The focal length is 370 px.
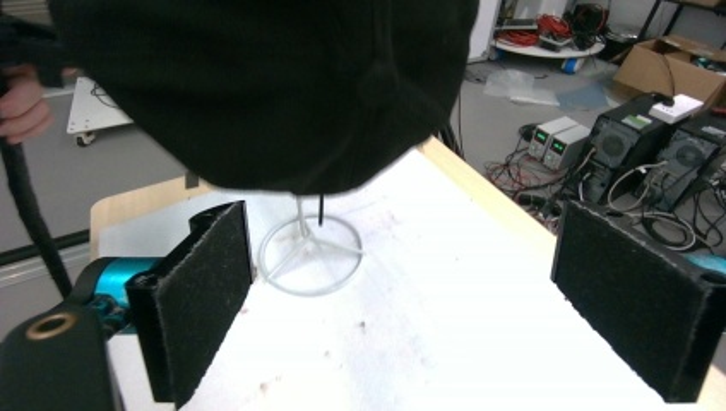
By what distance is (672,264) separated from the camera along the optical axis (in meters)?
0.064

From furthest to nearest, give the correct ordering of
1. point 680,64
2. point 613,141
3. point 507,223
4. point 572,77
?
point 572,77 → point 680,64 → point 613,141 → point 507,223

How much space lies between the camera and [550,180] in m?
1.643

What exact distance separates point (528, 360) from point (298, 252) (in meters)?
0.285

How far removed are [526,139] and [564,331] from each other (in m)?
1.704

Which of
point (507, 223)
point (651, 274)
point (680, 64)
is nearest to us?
point (651, 274)

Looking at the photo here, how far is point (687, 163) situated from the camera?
4.472 feet

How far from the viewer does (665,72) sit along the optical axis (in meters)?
1.998

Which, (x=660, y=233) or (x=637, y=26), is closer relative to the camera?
(x=660, y=233)

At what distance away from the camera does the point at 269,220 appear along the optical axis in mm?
523

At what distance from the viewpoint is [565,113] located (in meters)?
2.100

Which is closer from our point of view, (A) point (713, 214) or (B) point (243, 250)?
(B) point (243, 250)

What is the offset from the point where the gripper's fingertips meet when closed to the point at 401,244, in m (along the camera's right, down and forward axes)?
(0.043, 0.041, 0.375)

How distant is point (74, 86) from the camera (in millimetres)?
2161

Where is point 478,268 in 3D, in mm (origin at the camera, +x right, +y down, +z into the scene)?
(143, 76, 454)

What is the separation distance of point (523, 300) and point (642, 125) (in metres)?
1.287

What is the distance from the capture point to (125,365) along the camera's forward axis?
36.8cm

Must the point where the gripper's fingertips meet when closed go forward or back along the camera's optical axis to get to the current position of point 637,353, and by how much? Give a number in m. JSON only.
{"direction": "back", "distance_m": 0.041}

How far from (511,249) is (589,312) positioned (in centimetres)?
41.7

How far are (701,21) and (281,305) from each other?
325.0cm

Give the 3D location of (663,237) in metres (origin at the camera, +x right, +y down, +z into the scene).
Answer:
(1.127, 0.116, 1.377)

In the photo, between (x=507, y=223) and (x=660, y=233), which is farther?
(x=660, y=233)

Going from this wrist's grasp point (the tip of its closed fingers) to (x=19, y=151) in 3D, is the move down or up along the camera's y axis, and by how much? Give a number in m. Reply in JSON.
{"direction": "up", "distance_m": 0.065}

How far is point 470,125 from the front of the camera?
2009mm

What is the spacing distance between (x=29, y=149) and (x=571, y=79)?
10.079 ft

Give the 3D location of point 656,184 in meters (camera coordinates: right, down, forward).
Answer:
(1.168, -0.088, 1.461)

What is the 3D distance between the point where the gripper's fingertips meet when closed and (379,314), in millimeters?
316
